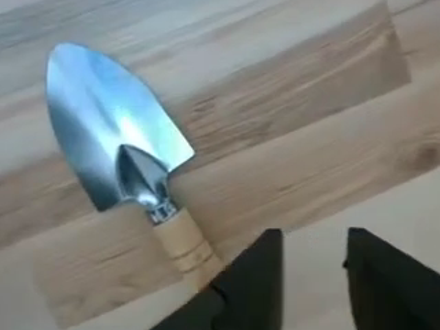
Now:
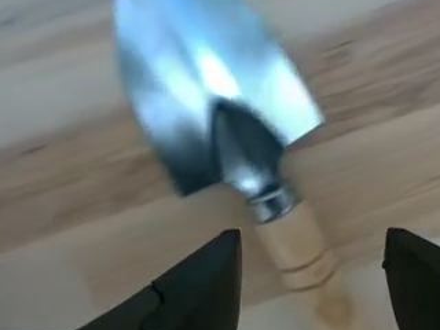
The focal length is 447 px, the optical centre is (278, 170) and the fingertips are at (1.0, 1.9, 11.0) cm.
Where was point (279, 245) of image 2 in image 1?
[168, 240]
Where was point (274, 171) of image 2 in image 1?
[163, 190]
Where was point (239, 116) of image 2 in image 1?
[135, 153]
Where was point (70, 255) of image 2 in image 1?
[23, 259]
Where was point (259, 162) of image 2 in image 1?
[152, 185]
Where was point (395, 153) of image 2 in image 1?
[253, 172]
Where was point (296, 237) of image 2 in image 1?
[179, 233]
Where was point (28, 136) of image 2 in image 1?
out of view
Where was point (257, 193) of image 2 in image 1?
[154, 205]
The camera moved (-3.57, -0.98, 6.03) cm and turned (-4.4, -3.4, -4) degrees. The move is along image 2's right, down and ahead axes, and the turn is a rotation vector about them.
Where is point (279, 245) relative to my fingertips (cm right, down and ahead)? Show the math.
Match in image 1: (168, 240)
Lens distortion: small
Without the rotation = (168, 240) rotated by (4.4, 3.4, 4) degrees = (193, 198)
Shift in x = 193 - 279 = -86 px
Pixels from centre = 193 - 278 = -85 px
Depth = (focal length × move right - pixels from centre × move ahead) / shift = (447 × (-3.57) - (-85) × 6.03) / (-86) = (-1595.79 - (-512.55)) / (-86) = -1083.24 / (-86) = 12.6 cm
Right of the camera = (x - centre x) × depth / focal length = (279 - 278) × 12.6 / 447 = 0.0 cm
Down from the camera = (y - centre y) × depth / focal length = (245 - 170) × 12.6 / 447 = 2.1 cm
Offset = (right, down, depth) - fingertips = (0.0, 2.1, 12.6) - (1.0, 1.9, 11.0) = (-1.0, 0.2, 1.6) cm
Is that point where the fingertips would close? no
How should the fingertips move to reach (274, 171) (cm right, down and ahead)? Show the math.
Match in image 1: (163, 190)
Lens distortion: small
Without the rotation = (163, 190) rotated by (4.4, 3.4, 4) degrees = (191, 149)
Shift in x = 191 - 274 = -83 px
Pixels from centre = 191 - 278 = -87 px
Depth = (focal length × move right - pixels from centre × move ahead) / shift = (447 × (-3.57) - (-87) × 6.03) / (-83) = (-1595.79 - (-524.61)) / (-83) = -1071.18 / (-83) = 12.9 cm
Right of the camera = (x - centre x) × depth / focal length = (274 - 278) × 12.9 / 447 = -0.1 cm
Down from the camera = (y - centre y) × depth / focal length = (171 - 170) × 12.9 / 447 = 0.0 cm
Offset = (right, down, depth) - fingertips = (-0.1, 0.0, 12.9) - (1.0, 1.9, 11.0) = (-1.1, -1.9, 1.9) cm
Is that point where the fingertips would close? no
